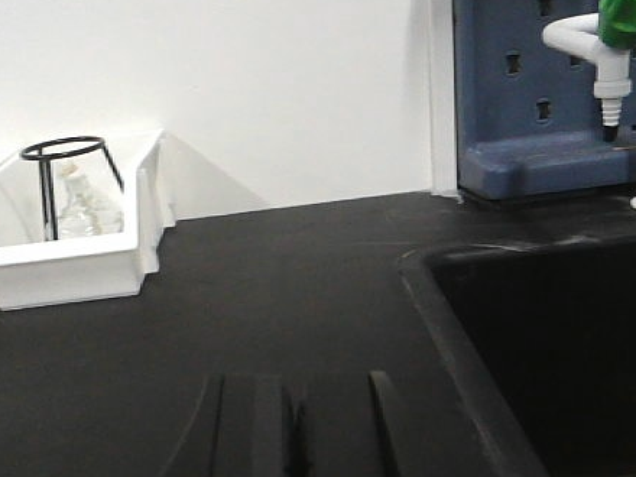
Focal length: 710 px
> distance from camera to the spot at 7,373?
The spot at 7,373 sits about 554 mm away.
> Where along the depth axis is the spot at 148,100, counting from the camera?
Around 829 mm.
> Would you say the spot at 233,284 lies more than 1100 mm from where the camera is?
No
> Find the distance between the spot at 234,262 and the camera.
Roughly 726 mm.
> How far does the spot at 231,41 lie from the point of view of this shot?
It's about 813 mm away.
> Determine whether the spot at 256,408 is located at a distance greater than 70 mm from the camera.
Yes
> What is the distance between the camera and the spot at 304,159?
Its depth is about 868 mm.
